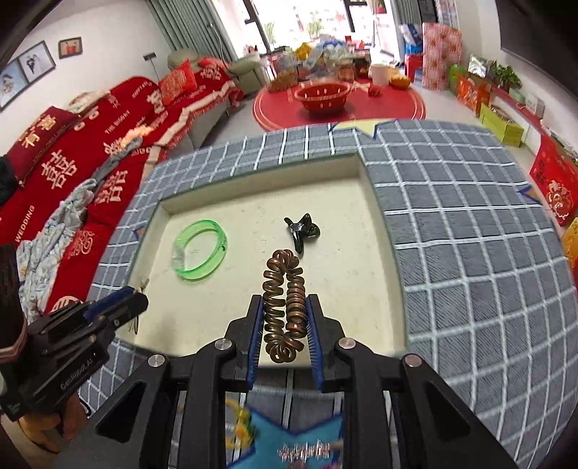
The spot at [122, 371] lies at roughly 19.4 cm from the camera.
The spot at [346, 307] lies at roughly 17.4 cm from the camera.
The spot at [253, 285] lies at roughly 20.8 cm from the camera.
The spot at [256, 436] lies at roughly 13.3 cm from the camera.
